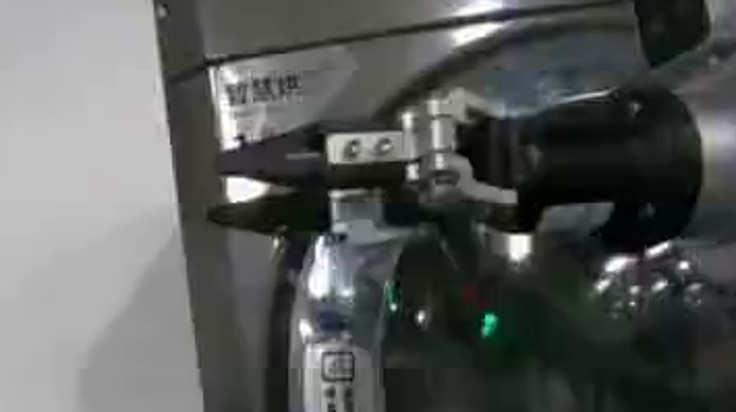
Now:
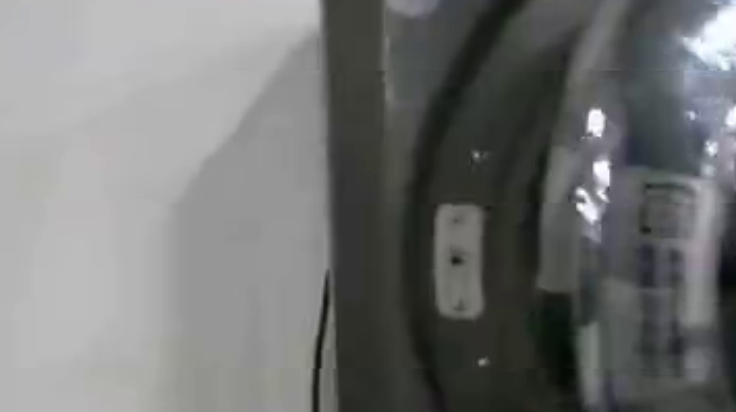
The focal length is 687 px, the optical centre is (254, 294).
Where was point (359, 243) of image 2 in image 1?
[226, 397]
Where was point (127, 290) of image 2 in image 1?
out of view
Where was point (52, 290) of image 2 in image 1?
out of view
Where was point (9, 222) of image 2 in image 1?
out of view
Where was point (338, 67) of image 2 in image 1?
[192, 243]
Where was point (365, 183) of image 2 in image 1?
[225, 342]
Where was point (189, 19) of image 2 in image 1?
[82, 198]
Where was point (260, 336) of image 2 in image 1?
out of view
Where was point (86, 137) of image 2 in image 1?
out of view
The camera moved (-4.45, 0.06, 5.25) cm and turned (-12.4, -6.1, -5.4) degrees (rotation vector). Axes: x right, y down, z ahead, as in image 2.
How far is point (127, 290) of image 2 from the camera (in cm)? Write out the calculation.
Match in image 1: out of view, so can't triangulate
Estimated depth ≈ 118.9 cm
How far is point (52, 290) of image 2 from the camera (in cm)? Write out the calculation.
Match in image 1: out of view, so can't triangulate
Estimated depth ≈ 121.1 cm
